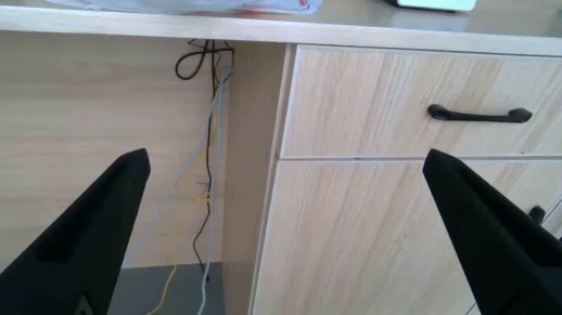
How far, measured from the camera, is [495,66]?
395 mm

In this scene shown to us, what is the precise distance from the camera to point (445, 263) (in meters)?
0.60

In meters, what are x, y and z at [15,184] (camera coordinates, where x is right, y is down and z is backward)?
(-0.688, 0.070, -0.868)

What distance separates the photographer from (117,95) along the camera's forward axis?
79.2 centimetres

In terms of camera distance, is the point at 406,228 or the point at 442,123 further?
the point at 406,228

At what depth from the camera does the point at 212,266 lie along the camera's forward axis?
1116 mm

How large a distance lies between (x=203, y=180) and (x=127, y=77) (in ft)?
1.06

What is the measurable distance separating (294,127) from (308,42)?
9.4 centimetres

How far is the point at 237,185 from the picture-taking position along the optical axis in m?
0.70

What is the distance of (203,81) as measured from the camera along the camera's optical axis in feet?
2.66

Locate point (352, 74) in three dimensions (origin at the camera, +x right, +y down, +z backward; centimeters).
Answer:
(7.0, -8.4, -36.7)

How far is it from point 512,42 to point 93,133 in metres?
0.83

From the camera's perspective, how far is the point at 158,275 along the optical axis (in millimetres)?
1078

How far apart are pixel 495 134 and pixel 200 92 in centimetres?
59.9

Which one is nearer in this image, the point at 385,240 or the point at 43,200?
the point at 385,240

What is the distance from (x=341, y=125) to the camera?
40.3 centimetres

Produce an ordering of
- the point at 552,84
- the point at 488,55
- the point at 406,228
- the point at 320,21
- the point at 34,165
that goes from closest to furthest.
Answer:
the point at 320,21, the point at 488,55, the point at 552,84, the point at 406,228, the point at 34,165

